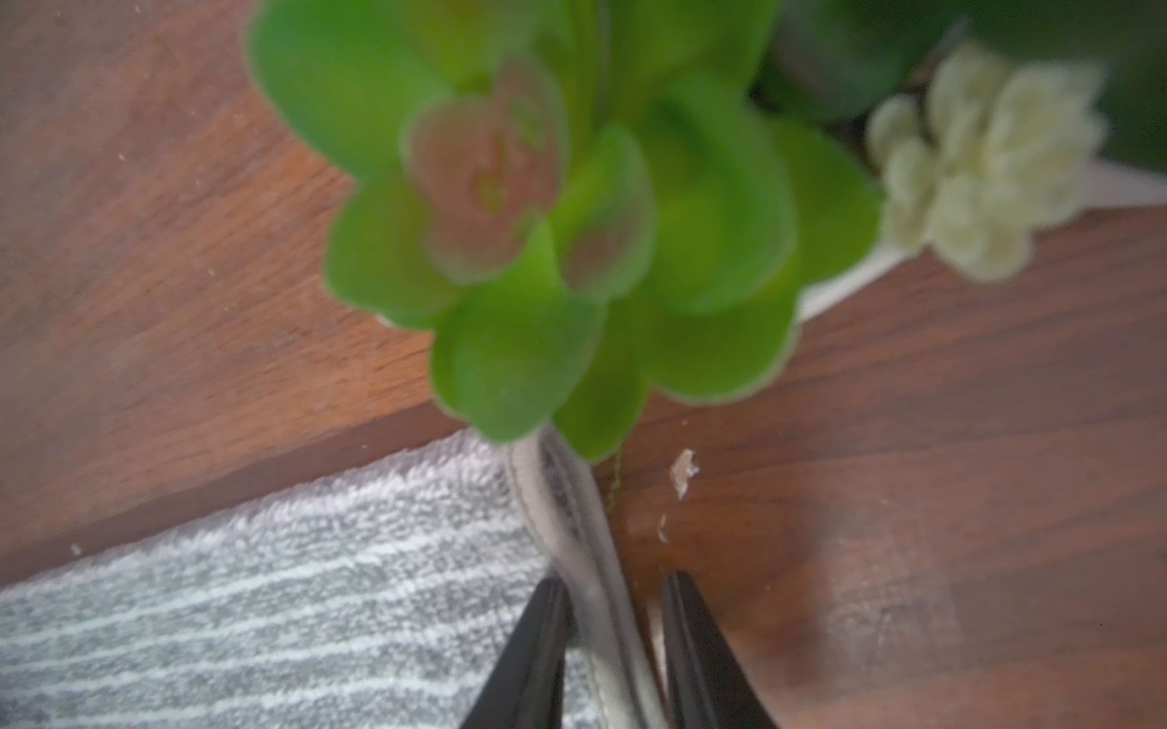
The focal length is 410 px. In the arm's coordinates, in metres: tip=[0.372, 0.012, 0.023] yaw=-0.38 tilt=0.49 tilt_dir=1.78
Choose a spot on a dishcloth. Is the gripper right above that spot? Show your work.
Dishcloth: pixel (253, 619)
Where the gripper would land: (596, 599)
Error right in the picture ≈ -0.108 m
Error up in the picture ≈ -0.025 m
Picture right, in the arm's axes = (cos(yaw), sin(yaw)) = (cos(-0.38), sin(-0.38)) = (0.929, -0.371)
Picture up, in the arm's axes = (-sin(yaw), cos(yaw)) = (0.371, 0.929)
Move = error right * picture right + error up * picture up = -0.108 * (0.929, -0.371) + (-0.025) * (0.371, 0.929) = (-0.110, 0.017) m
New position = tip + move = (0.372, 0.012) + (-0.110, 0.017) = (0.262, 0.029) m
Length of the move = sqrt((-0.110)^2 + 0.017^2) = 0.111 m
Lined up (within 0.02 m)? 0.111 >= 0.02, so no
